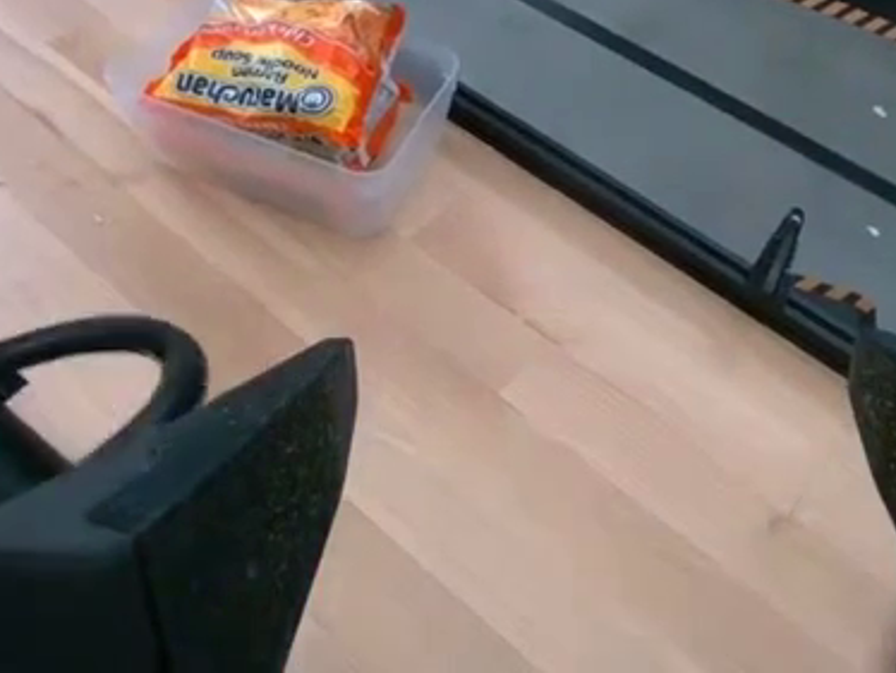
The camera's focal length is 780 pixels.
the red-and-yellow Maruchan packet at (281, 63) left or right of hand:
left
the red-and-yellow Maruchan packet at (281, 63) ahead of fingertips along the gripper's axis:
36.4 cm
